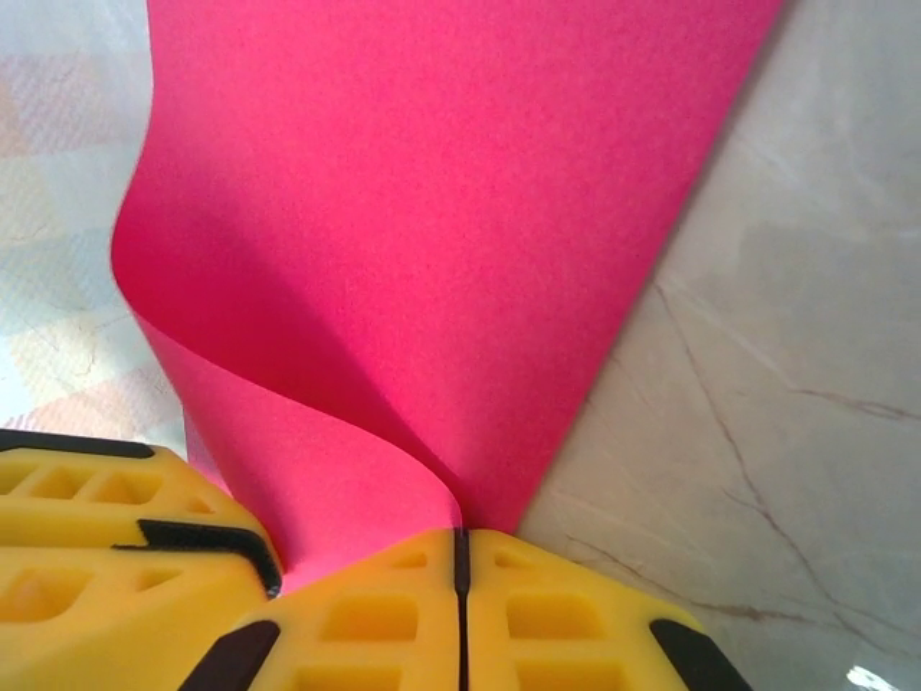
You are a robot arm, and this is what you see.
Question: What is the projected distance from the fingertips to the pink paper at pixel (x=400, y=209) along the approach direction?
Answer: 0.8 centimeters

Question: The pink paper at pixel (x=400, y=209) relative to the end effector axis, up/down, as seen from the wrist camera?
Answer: up 5.6 centimeters

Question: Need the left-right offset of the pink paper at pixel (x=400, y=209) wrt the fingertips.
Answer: left 0.9 centimeters

